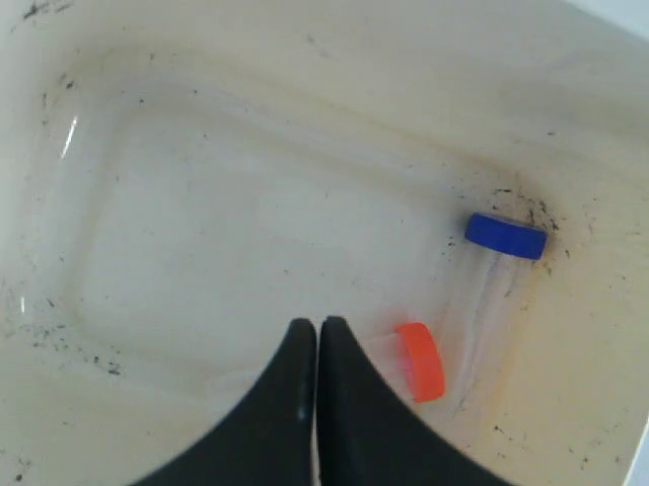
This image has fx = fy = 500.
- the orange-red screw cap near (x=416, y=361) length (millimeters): 39
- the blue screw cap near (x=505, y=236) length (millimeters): 37
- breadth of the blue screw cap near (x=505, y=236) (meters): 0.015
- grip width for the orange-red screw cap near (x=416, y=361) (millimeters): 18
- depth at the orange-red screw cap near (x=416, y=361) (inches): 9.6
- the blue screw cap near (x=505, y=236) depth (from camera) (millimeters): 237
